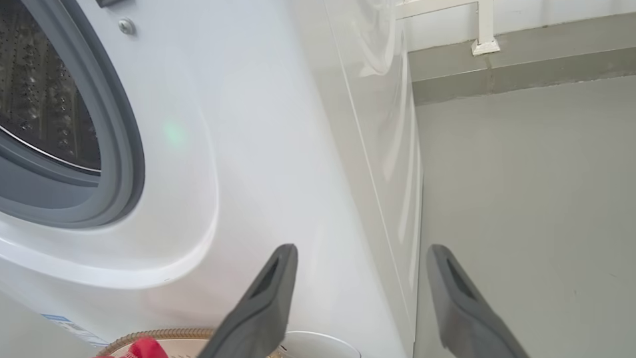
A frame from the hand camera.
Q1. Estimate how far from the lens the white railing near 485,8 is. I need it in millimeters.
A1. 933 mm

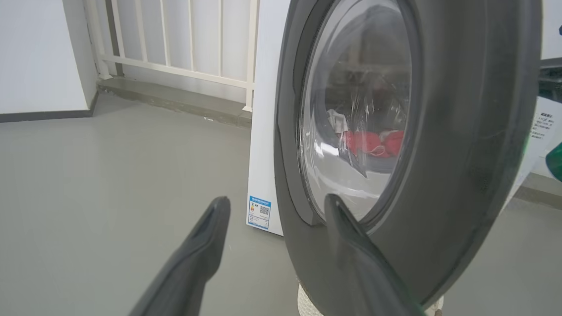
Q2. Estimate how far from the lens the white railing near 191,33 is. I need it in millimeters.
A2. 1292 mm

